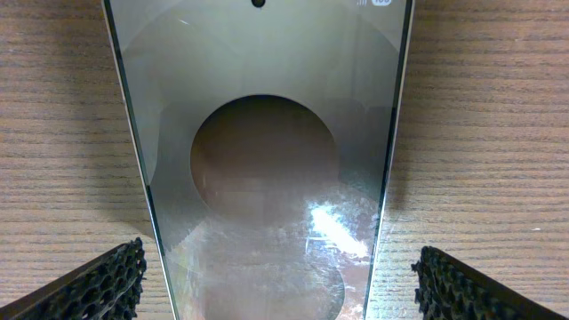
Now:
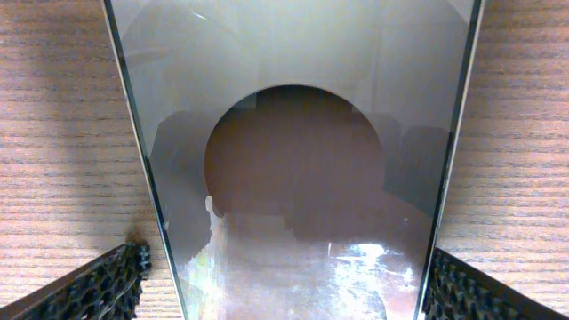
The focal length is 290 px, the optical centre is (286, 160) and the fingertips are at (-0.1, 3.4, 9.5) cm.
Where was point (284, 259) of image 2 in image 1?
[258, 239]
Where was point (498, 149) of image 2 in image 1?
[432, 149]
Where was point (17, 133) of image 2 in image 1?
[21, 130]
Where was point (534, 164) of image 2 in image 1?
[460, 161]
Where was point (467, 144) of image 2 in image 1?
[407, 144]
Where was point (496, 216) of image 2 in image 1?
[433, 203]
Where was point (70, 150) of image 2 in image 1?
[70, 146]
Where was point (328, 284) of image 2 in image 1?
[295, 261]
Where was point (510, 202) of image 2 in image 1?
[444, 192]
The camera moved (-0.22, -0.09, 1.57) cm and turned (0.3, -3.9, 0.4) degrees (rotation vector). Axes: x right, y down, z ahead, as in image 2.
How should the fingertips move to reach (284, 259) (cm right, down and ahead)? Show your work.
Same point in image 1: (258, 239)
Lens distortion: small
Corrected for the turn = (258, 239) rotated by (-0.3, 3.9, -0.4) degrees = (278, 240)
Shift in y = 240 − 259 = -19 px
Pixels from centre = 240 − 160 = 80 px
Depth = (focal length × move down − pixels from centre × move ahead) ÷ shift = (290 × (-0.09) − 80 × 1.57) ÷ (-19) = (-26.1 − 125.6) ÷ (-19) = -151.7 ÷ (-19) = 8.0 cm
Right of the camera = (x − centre x) × depth ÷ focal length = (284 − 286) × 8.0 ÷ 290 = -0.1 cm
Down from the camera = (y − centre y) × depth ÷ focal length = (259 − 160) × 8.0 ÷ 290 = 2.7 cm
From the fingertips = (right, down, depth) − fingertips = (-0.1, 2.7, 8.0) − (-0.1, 3.4, 9.5) = (0.0, -0.7, -1.5) cm
Between the fingers? maybe
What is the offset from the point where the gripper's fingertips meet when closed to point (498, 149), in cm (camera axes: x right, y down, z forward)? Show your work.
Same point in image 1: (432, 149)
Lens distortion: small
Corrected for the turn = (432, 149) rotated by (-0.3, 3.9, -0.4) degrees = (458, 149)
Shift in x = 458 − 498 = -40 px
Pixels from centre = 458 − 286 = 172 px
Depth = (focal length × move right − pixels from centre × move ahead) ÷ shift = (290 × (-0.22) − 172 × 1.57) ÷ (-40) = (-63.8 − 270.04) ÷ (-40) = -333.84 ÷ (-40) = 8.3 cm
Right of the camera = (x − centre x) × depth ÷ focal length = (498 − 286) × 8.3 ÷ 290 = 6.1 cm
Down from the camera = (y − centre y) × depth ÷ focal length = (149 − 160) × 8.3 ÷ 290 = -0.3 cm
From the fingertips = (right, down, depth) − fingertips = (6.1, -0.3, 8.3) − (-0.1, 3.4, 9.5) = (6.2, -3.7, -1.2) cm
Between the fingers? no
